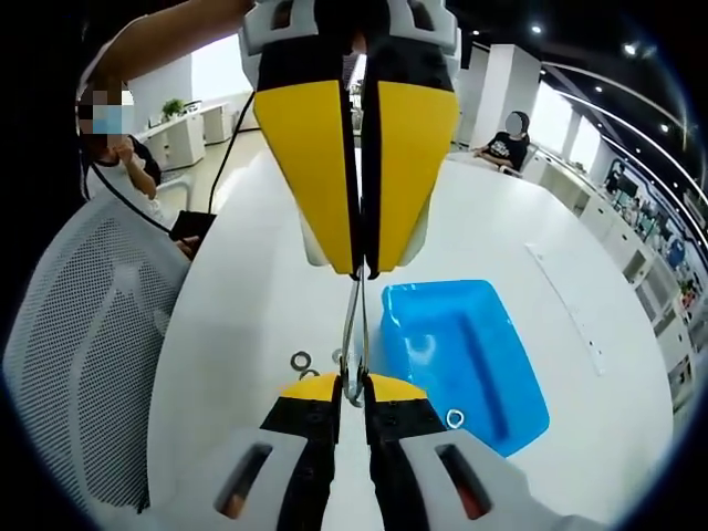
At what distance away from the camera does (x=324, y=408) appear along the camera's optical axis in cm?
7.4

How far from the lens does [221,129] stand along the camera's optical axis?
9.236 feet

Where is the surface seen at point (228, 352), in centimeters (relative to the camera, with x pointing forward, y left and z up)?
(19.0, 12.3, -7.9)

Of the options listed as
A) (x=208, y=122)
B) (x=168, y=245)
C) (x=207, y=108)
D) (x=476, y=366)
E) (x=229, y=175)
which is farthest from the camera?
(x=208, y=122)

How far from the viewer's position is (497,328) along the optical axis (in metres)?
0.197

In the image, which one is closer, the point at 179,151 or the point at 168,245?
the point at 168,245

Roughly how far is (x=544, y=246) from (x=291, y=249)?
0.511 metres

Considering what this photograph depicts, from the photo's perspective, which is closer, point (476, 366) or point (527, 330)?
point (476, 366)

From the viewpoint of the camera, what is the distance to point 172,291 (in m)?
0.228

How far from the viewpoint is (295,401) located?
0.077 meters

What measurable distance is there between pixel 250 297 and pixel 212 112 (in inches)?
157.41

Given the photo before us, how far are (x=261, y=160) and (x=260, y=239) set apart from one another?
0.347 metres

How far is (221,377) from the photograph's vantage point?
171mm

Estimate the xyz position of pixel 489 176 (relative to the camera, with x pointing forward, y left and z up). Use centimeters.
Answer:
(65.6, -44.9, 31.6)

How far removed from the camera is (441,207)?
0.428m

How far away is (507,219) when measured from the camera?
17.43 inches

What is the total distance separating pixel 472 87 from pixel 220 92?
174.40 inches
